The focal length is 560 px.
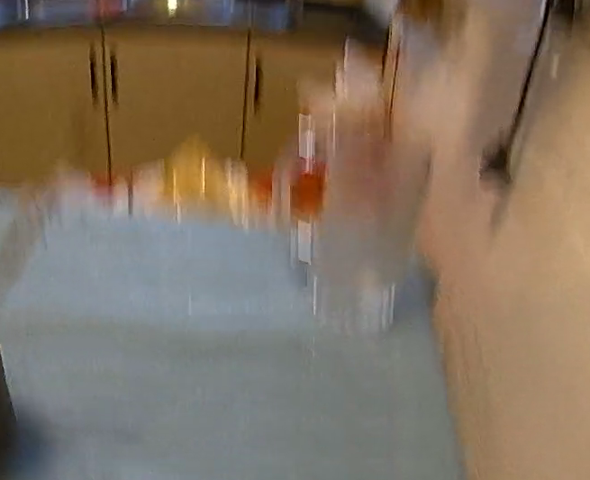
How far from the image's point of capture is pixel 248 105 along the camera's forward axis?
1413 mm

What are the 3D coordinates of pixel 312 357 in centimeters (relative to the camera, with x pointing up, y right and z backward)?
(-8.8, 1.3, -41.7)

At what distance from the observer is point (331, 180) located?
1.411ft

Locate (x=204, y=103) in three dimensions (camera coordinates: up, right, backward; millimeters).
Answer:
(363, -216, -1406)

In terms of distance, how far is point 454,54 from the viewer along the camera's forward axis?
83.7 cm

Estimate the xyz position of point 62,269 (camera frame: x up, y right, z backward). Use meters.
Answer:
(-0.021, -0.205, -0.463)

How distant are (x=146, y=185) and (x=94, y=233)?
38.8cm

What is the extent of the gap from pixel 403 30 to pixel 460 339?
771 millimetres

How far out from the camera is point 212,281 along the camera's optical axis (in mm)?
479

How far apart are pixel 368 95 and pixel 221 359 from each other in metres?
0.89

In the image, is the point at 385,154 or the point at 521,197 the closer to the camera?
the point at 385,154

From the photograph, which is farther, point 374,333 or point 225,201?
point 225,201

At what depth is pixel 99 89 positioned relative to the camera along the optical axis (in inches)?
54.03

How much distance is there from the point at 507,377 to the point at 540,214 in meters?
0.17

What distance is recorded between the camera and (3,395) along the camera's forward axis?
275 mm

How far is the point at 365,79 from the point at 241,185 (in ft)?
1.34

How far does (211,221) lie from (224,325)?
0.16 m

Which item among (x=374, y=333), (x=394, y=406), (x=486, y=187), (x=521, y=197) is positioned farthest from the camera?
(x=486, y=187)

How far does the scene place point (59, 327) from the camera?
398mm

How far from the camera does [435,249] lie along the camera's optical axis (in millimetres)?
864

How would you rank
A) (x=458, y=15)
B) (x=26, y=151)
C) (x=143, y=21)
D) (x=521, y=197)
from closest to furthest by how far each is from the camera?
(x=521, y=197) < (x=458, y=15) < (x=143, y=21) < (x=26, y=151)

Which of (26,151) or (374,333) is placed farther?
(26,151)

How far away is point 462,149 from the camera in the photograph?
78.9 cm
